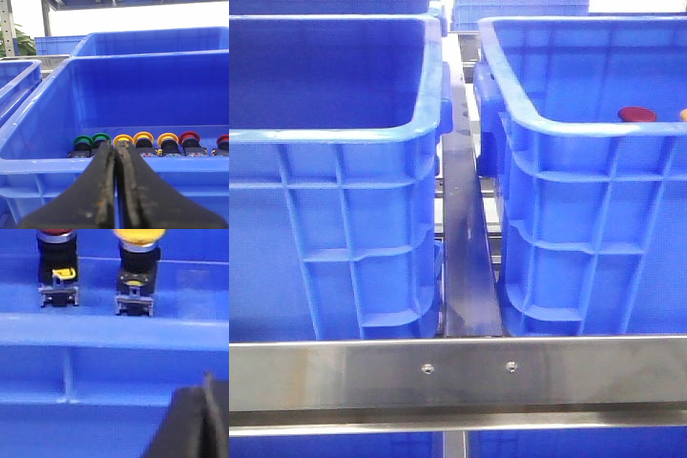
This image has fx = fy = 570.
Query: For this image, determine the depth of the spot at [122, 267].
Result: 416 millimeters
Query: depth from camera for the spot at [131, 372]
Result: 180 millimeters
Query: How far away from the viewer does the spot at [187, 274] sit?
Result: 474 millimeters
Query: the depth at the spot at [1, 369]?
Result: 182 millimeters
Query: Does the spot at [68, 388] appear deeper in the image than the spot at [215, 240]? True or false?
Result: false
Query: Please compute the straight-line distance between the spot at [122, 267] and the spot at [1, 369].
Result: 245 millimeters
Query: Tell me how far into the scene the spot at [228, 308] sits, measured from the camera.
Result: 440 millimeters
